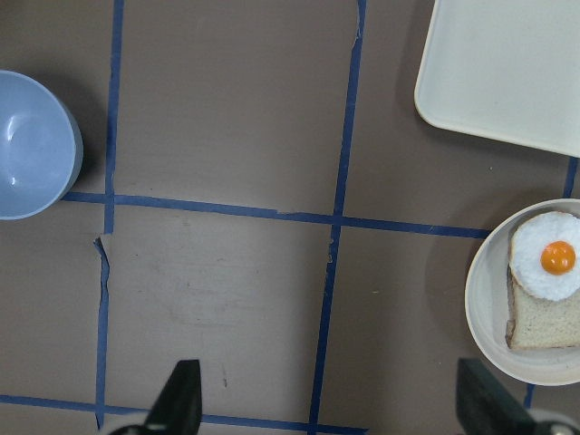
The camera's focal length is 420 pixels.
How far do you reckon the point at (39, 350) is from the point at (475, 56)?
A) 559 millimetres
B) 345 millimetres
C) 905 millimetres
A
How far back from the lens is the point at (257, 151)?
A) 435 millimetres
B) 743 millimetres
A
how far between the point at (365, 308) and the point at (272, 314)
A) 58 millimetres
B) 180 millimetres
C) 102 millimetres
C
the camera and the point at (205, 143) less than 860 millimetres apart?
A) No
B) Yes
B
